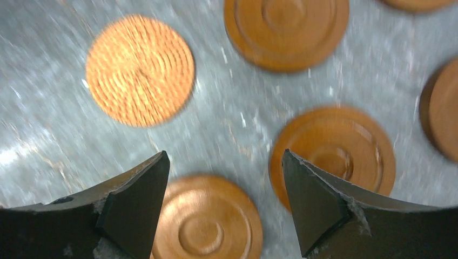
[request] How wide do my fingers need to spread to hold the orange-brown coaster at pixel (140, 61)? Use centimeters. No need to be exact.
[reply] 10 cm
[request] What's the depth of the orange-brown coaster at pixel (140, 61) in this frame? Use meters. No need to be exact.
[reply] 0.21 m
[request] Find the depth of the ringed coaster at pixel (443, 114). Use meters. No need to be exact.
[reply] 0.20 m
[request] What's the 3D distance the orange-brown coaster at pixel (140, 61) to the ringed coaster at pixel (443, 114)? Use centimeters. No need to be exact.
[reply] 27 cm
